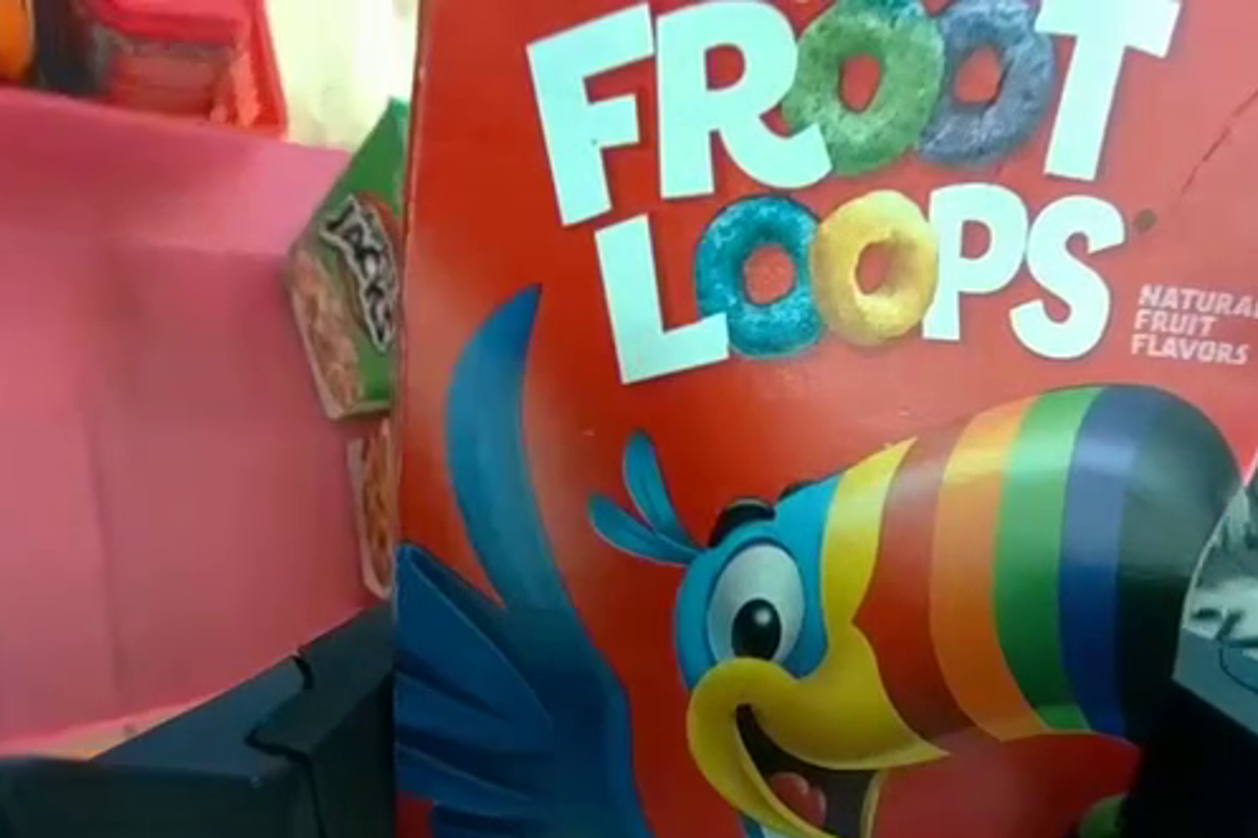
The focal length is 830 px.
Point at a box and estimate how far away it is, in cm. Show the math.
Position in the image: (869, 262)
Opposite edges: (403, 455), (1256, 455)
Size in pixels = 1256 − 403 = 853 px
Physical size ≈ 6.3 cm
Depth = focal length × physical size ÷ size in pixels = 830 × 6.3 ÷ 853 = 6.1 cm
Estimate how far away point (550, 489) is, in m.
0.063
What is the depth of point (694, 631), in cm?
6.3
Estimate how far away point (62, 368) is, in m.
0.285
